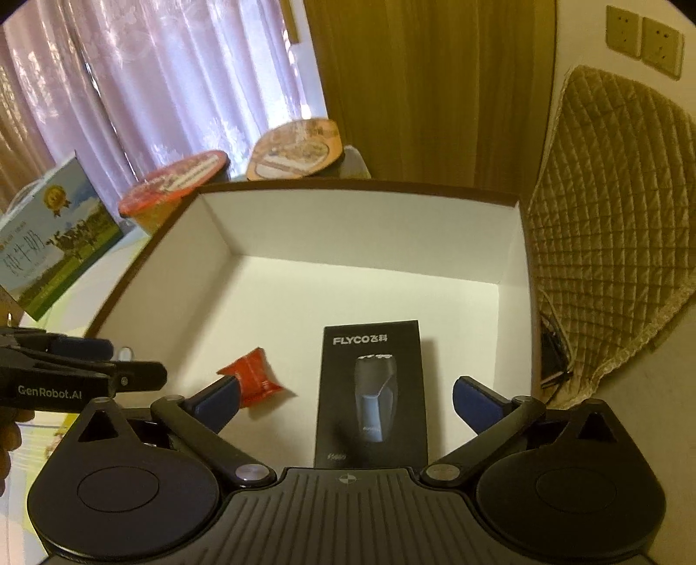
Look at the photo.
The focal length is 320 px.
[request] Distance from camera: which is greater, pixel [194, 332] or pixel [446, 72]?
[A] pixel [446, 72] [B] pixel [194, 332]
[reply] [A]
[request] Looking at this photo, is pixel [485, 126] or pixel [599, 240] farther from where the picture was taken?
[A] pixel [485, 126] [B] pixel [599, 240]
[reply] [A]
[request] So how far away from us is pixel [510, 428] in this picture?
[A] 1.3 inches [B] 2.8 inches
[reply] [B]
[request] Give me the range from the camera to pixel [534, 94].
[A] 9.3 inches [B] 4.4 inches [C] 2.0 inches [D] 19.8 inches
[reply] [D]
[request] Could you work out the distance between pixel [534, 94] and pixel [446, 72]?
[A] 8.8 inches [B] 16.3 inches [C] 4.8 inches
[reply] [A]
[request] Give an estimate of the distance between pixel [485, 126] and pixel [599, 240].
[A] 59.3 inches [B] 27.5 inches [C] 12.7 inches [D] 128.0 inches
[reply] [C]
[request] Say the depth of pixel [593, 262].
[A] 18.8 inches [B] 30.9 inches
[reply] [A]
